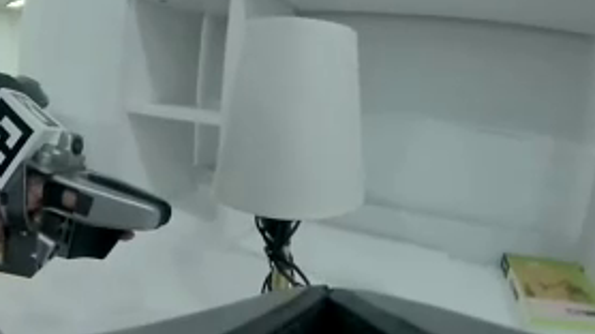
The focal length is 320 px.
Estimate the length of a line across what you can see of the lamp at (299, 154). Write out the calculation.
Actual span ≈ 13.3 cm
Edges: (219, 154), (360, 154)
Apparent span = 360 - 219 = 141 px
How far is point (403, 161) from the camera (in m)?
0.700
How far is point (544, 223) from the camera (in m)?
0.616
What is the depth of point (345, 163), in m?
0.289
